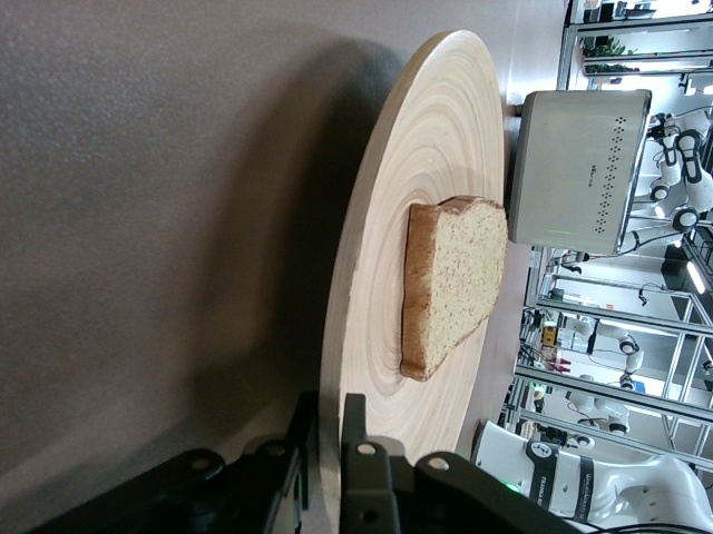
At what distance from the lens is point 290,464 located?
112 millimetres

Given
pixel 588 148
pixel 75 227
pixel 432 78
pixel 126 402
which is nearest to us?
pixel 75 227

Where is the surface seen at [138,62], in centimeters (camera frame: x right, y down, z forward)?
(-5.7, -5.4, 11.0)

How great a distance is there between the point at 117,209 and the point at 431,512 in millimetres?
111

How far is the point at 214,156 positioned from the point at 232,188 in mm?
13

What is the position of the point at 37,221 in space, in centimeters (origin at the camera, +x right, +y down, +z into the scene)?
(-7.1, -1.1, 9.5)

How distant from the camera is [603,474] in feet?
2.557

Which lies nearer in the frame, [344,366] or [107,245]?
[107,245]

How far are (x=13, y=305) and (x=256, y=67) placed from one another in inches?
4.07

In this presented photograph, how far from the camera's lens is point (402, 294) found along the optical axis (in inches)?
10.87

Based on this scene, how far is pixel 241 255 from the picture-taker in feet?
0.513

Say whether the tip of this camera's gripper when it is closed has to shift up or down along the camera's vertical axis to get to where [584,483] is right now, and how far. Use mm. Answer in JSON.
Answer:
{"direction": "down", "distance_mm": 320}

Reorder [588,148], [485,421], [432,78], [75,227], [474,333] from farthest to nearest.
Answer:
[485,421], [588,148], [474,333], [432,78], [75,227]

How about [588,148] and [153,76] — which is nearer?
[153,76]

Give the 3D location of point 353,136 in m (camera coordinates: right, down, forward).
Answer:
(-0.003, -0.068, 0.216)

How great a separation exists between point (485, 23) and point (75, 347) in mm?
452

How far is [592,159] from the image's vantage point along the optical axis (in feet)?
2.100

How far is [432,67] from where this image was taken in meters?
0.199

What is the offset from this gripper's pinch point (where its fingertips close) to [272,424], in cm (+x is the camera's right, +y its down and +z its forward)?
(-2.8, 0.5, 2.6)

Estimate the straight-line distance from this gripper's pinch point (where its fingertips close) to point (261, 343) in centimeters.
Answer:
4.6

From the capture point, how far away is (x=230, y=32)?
135 millimetres

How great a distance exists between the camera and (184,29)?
0.395ft

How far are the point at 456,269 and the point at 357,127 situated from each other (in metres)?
0.130

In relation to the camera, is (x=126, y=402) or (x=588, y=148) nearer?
(x=126, y=402)

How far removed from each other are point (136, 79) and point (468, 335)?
29.1 centimetres

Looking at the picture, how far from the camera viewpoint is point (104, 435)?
118 millimetres

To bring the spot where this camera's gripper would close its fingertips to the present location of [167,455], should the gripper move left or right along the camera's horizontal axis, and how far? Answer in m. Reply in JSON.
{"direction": "left", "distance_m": 0.052}
